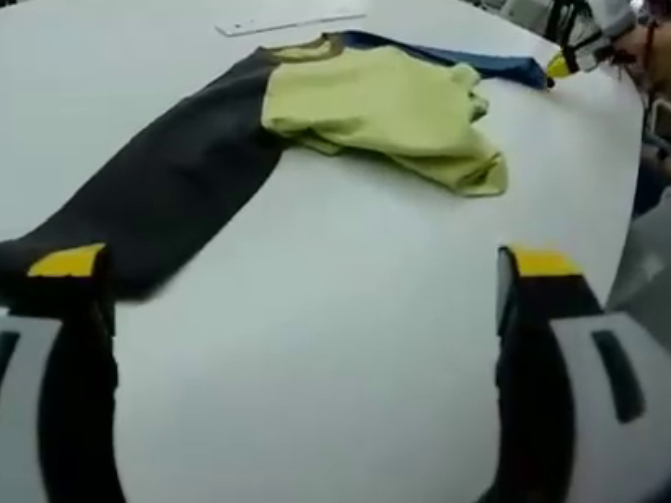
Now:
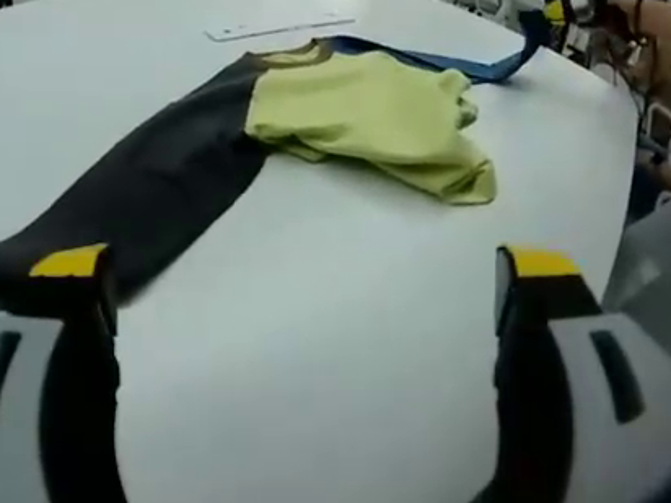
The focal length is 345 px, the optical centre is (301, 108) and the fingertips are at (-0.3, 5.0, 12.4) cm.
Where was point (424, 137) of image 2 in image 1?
[438, 130]
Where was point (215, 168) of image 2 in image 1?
[233, 162]
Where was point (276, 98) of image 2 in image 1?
[290, 92]
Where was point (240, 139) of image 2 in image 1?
[257, 132]
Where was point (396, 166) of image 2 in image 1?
[411, 159]
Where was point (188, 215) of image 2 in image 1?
[206, 209]
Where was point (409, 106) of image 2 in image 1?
[422, 100]
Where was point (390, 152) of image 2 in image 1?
[405, 144]
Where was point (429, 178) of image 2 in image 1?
[443, 170]
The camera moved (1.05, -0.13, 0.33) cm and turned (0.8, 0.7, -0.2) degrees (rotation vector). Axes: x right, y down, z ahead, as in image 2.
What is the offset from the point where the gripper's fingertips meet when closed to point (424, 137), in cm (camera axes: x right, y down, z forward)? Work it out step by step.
In image 1: (438, 130)
Lens distortion: small
Without the rotation = (438, 130) rotated by (-0.8, -0.7, 0.2) degrees = (433, 135)
Shift in x = 433 - 424 = 9 px, too small to triangulate
Depth by eye: about 28.3 cm
Right of the camera: about 10.5 cm
Down from the camera: about 2.5 cm
Offset = (right, down, depth) - fingertips = (10.5, 2.5, 28.3) - (-0.3, 5.0, 12.4) = (10.8, -2.5, 15.9) cm
Between the fingers? no
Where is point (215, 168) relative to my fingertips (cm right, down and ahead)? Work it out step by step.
In image 1: (233, 162)
Lens distortion: too large to triangulate
Depth by eye: about 27.4 cm
Right of the camera: about -7.1 cm
Down from the camera: about 4.9 cm
Offset = (right, down, depth) - fingertips = (-7.1, 4.9, 27.4) - (-0.3, 5.0, 12.4) = (-6.8, -0.1, 15.0) cm
Between the fingers? no
